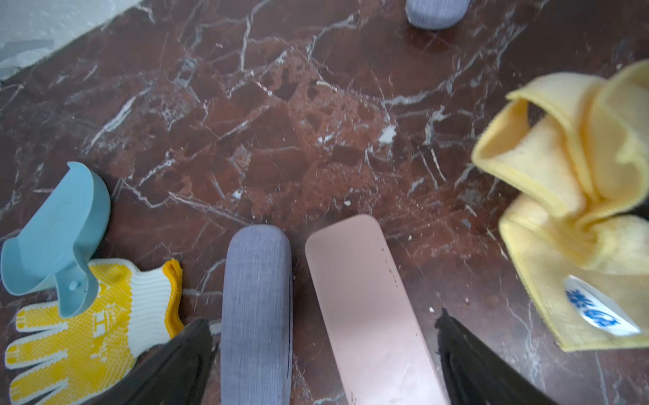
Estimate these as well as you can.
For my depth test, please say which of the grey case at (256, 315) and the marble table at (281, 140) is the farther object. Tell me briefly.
The marble table is more distant.
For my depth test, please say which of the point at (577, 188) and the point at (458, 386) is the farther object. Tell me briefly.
The point at (577, 188) is more distant.
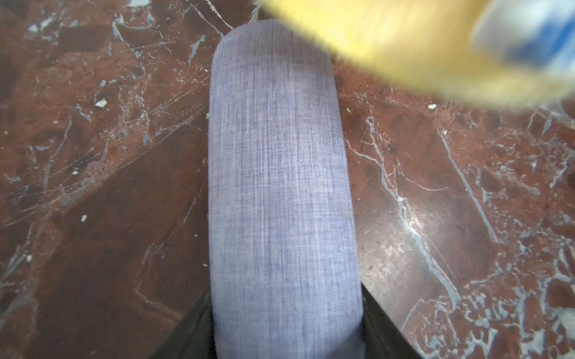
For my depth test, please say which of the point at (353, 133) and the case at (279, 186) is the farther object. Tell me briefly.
The point at (353, 133) is more distant.
